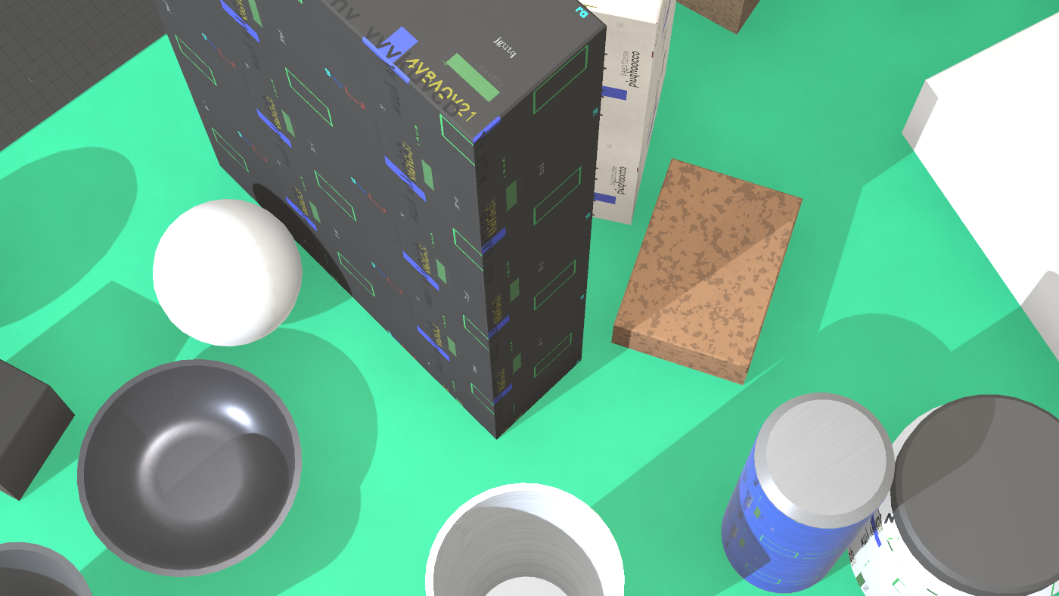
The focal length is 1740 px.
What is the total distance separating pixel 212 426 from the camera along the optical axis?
0.792m

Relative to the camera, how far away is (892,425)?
2.608 ft

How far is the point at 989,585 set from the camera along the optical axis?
2.188ft

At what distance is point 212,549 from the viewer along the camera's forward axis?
76.7 centimetres

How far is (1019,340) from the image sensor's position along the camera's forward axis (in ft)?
2.654

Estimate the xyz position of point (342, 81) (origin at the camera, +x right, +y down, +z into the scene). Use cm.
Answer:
(-6.1, -7.0, 56.3)

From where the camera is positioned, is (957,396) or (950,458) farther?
(957,396)

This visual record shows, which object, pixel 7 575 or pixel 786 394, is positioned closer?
pixel 7 575

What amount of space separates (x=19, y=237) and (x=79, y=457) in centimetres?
12.7

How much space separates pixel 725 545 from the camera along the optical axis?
0.764 m

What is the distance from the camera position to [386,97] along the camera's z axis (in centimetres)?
53.6

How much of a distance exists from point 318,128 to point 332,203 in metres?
0.075

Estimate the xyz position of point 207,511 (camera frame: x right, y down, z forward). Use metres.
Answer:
(-0.144, 0.096, 0.778)

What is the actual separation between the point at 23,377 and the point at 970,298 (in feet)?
1.423

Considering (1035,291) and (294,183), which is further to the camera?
(1035,291)

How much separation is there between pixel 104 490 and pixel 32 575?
0.191 ft

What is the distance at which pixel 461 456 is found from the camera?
79.0 cm

